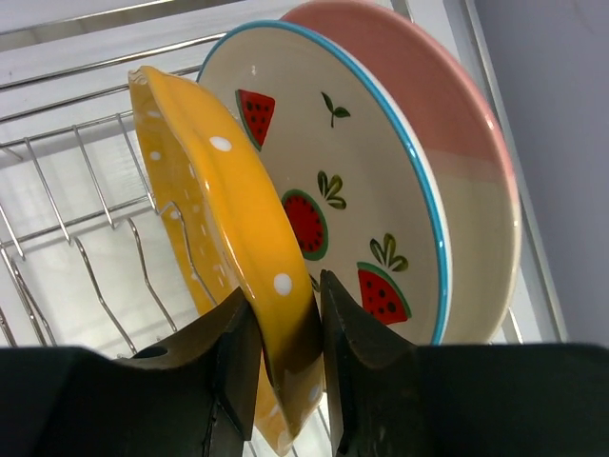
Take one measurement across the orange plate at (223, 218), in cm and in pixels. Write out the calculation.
Actual size ≈ 13.5 cm
Edges: (162, 71), (307, 418)
Apparent size = sqrt((307 - 162)^2 + (418 - 71)^2) = 376 px
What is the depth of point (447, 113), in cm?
13.5
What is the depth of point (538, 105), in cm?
36.4
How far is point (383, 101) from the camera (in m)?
0.13
